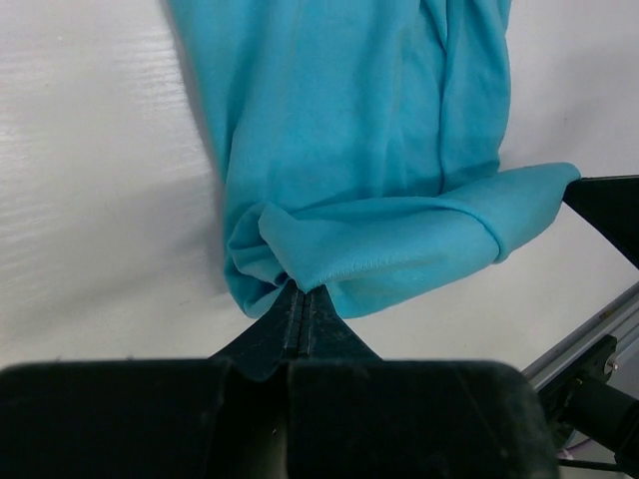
the turquoise cloth at (369, 150) range from camera ... 8 inches
depth at the point at (557, 227) ... 14 inches
larger camera distance the point at (36, 91) or the point at (402, 115) ... the point at (402, 115)
the point at (529, 224) observed depth ... 8 inches
camera depth of the point at (415, 219) ... 7 inches
the point at (278, 131) camera range ... 7 inches
the point at (149, 271) range from camera ... 7 inches
